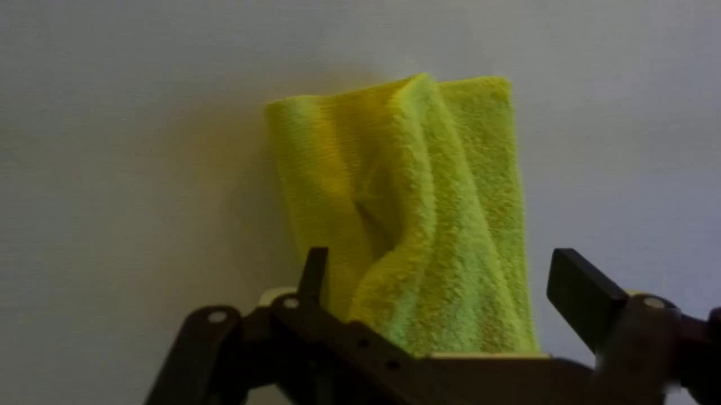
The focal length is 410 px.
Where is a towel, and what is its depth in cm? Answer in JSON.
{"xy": [396, 149], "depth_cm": 16.5}
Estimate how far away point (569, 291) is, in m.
0.14
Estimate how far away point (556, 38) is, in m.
0.21
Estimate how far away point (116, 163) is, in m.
0.19
